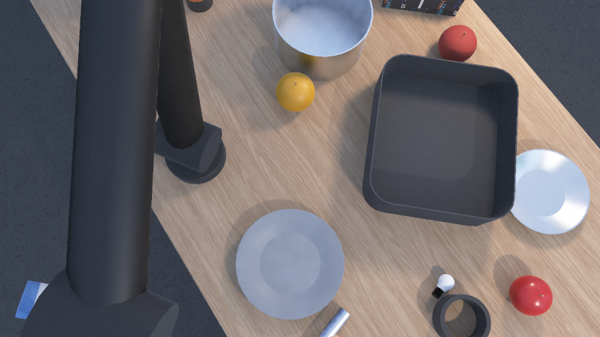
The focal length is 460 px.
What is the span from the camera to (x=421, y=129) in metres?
0.98

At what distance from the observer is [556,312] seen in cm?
89.1

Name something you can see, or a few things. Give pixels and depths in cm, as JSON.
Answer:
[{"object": "bulb", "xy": [443, 285], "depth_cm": 87.4}, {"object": "bin", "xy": [442, 141], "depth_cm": 97.1}, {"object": "plate", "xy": [549, 192], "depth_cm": 94.8}]

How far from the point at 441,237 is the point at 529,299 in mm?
186

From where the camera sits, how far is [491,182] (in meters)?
0.95

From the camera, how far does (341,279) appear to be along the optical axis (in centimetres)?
87.3

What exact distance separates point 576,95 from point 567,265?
39.94 inches

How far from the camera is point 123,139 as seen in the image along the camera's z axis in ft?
1.30

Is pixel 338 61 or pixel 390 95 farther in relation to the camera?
pixel 390 95

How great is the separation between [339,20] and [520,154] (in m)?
0.48

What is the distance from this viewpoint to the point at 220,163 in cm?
91.6

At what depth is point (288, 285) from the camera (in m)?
0.89

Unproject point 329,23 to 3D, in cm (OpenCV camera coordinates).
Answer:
(6.6, -32.4, 103.5)

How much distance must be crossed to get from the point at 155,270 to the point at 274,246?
28.99 inches

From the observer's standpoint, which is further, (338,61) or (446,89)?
(446,89)

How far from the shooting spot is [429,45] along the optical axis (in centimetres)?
103.1

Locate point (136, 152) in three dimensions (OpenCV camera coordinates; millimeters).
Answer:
(-144, -14, 405)
